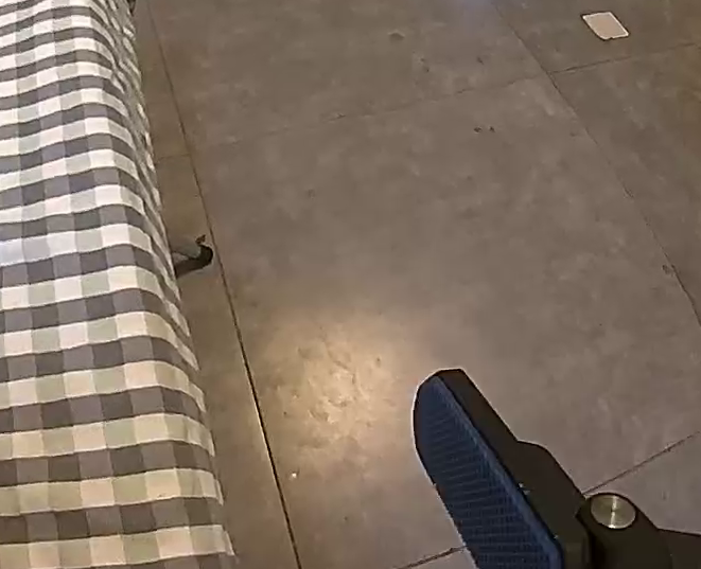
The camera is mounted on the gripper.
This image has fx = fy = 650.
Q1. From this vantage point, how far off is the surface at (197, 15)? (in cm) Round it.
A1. around 103 cm

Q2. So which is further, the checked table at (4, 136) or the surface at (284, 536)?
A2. the surface at (284, 536)

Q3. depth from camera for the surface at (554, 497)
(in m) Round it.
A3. around 0.09 m

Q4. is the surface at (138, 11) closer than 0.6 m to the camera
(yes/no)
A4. no

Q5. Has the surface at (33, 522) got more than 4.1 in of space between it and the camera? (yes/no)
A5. yes

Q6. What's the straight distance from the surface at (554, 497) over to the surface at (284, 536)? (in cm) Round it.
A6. around 64 cm

